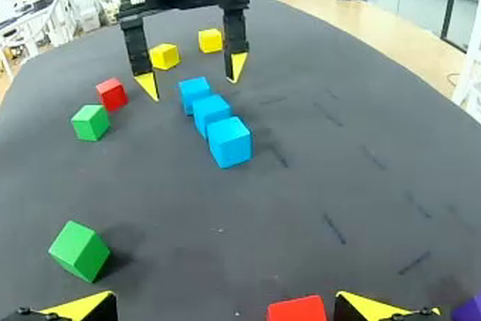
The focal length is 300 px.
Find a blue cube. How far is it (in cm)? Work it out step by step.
Pixel: (229, 137)
Endpoints: (224, 120), (236, 164)
Apparent size = sqrt((236 - 224)^2 + (164 - 120)^2) = 46 px
Real size ≈ 4.1 cm
Distance from the camera = focal length * real size / apparent size = 300 * 4.1 / 46 = 26.7 cm
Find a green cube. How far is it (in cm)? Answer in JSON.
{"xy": [77, 247], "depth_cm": 18.6}
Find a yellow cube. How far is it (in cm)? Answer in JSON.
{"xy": [165, 56], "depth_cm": 40.1}
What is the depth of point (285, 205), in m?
0.238
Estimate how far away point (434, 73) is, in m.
1.902
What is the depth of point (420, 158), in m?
0.265
